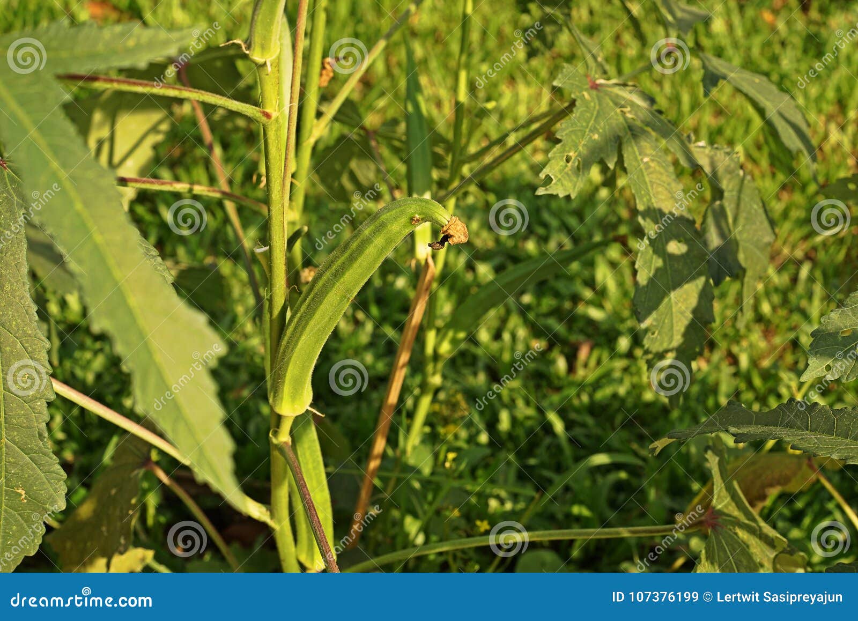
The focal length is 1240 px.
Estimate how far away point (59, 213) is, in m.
0.430
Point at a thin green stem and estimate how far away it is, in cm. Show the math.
Pixel: (521, 537)
Edge pixels: (346, 570), (696, 524)
Size in the image = √((696 - 346)² + (570 - 524)²) = 353 px
Actual size ≈ 19.4 cm
Distance = focal length · actual size / size in the image = 1240 · 19.4 / 353 = 68.1 cm
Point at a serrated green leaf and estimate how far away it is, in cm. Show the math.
Pixel: (656, 200)
Edge pixels: (568, 66), (697, 349)
Size in the image = √((697 - 568)² + (349 - 66)²) = 311 px
Actual size ≈ 17.7 cm
Distance = focal length · actual size / size in the image = 1240 · 17.7 / 311 = 70.6 cm
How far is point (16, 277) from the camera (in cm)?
54.6
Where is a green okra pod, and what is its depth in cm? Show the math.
Pixel: (343, 290)
Edge pixels: (271, 403), (420, 199)
Size in the image = √((420 - 271)² + (403 - 199)²) = 253 px
Actual size ≈ 11.8 cm
Distance = focal length · actual size / size in the image = 1240 · 11.8 / 253 = 57.8 cm
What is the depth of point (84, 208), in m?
0.431
